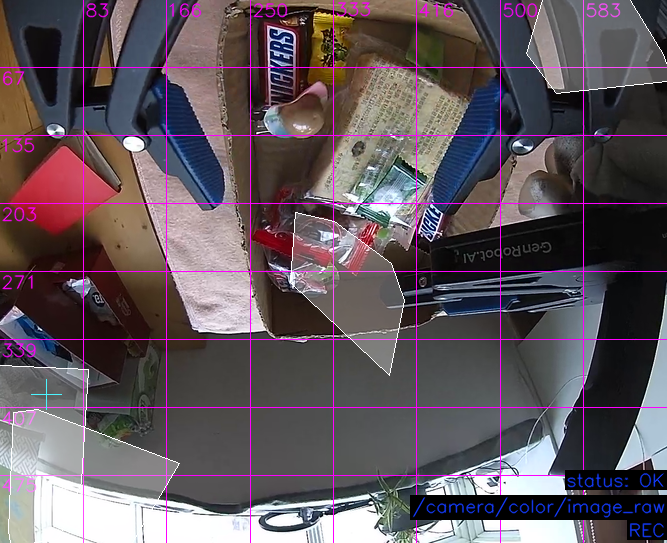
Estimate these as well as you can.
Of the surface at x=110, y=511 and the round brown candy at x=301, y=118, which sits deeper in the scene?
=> the surface at x=110, y=511
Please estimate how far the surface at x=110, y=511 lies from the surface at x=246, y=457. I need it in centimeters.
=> 122.3 centimeters
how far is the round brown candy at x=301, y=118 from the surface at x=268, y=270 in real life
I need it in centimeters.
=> 11.4 centimeters
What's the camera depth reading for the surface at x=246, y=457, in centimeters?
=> 60.5 centimeters
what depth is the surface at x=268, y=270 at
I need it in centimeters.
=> 22.4 centimeters
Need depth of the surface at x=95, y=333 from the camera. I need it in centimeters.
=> 51.0 centimeters
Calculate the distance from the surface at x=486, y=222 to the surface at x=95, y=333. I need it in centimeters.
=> 71.4 centimeters
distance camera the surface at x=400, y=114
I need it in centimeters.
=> 16.1 centimeters
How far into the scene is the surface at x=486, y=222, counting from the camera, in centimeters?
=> 20.8 centimeters
